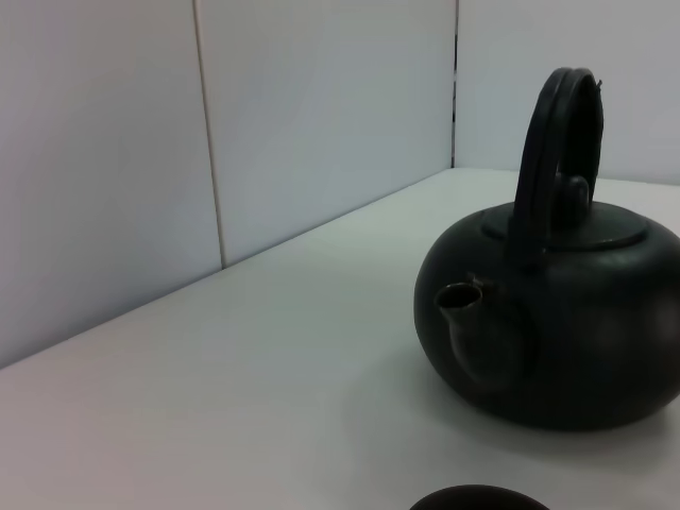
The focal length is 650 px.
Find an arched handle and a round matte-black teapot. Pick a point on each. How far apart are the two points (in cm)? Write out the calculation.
Arched handle: at (565, 90), depth ≈ 28.3 cm
Round matte-black teapot: at (548, 292), depth ≈ 27.1 cm
Offset in the image plane ≈ 8.8 cm
Depth offset = 28.3 - 27.1 = 1.2 cm
Distance = √(offset in the image plane² + depth offset²) = √(8.8² + 1.2²) = 8.9 cm
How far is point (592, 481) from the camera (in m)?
0.268
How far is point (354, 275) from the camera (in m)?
0.497
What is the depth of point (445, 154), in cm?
81.4
